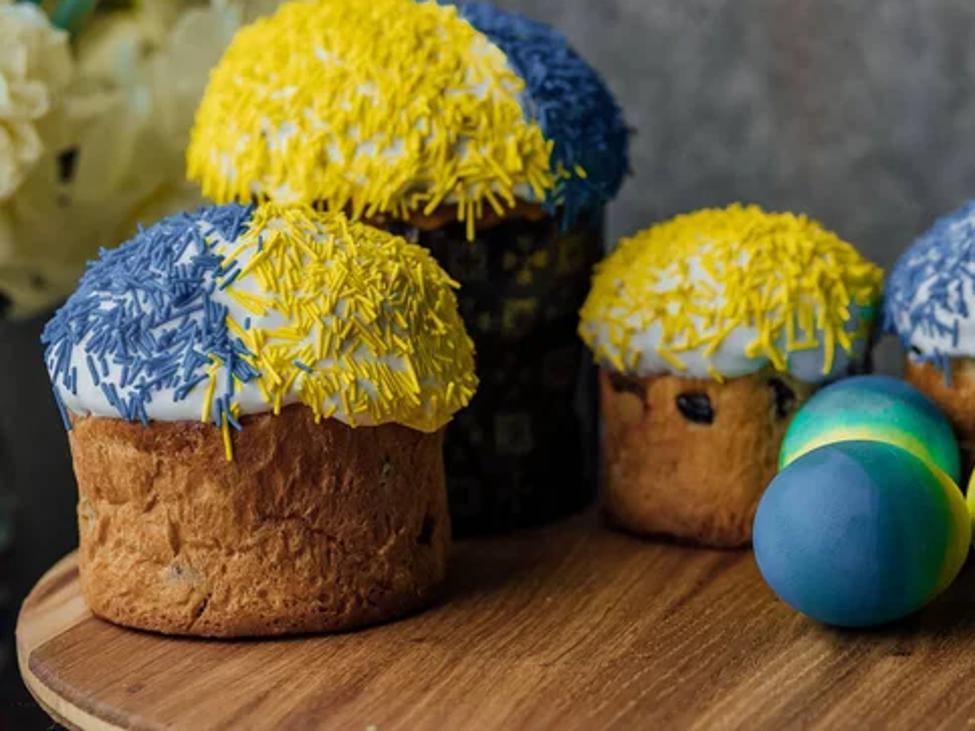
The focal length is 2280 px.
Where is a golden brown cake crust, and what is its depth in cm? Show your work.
Position in the image: (257, 524)
Endpoints: (79, 524), (447, 524)
Apparent size = 447 - 79 = 368 px
Actual size ≈ 8.9 cm
Depth = focal length · actual size / apparent size = 2280 · 8.9 / 368 = 55.1 cm
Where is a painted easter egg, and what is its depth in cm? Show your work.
Position in the image: (860, 534)
Endpoints: (753, 540), (969, 526)
Apparent size = √((969 - 753)² + (540 - 526)²) = 216 px
Actual size ≈ 5.1 cm
Depth = focal length · actual size / apparent size = 2280 · 5.1 / 216 = 53.8 cm
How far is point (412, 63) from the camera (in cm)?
59.8
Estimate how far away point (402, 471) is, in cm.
56.3
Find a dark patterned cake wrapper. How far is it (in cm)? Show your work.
Position in the image: (521, 372)
Endpoints: (521, 219), (521, 526)
Apparent size = 526 - 219 = 307 px
Actual size ≈ 8.6 cm
Depth = focal length · actual size / apparent size = 2280 · 8.6 / 307 = 63.9 cm
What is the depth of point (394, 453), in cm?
56.0
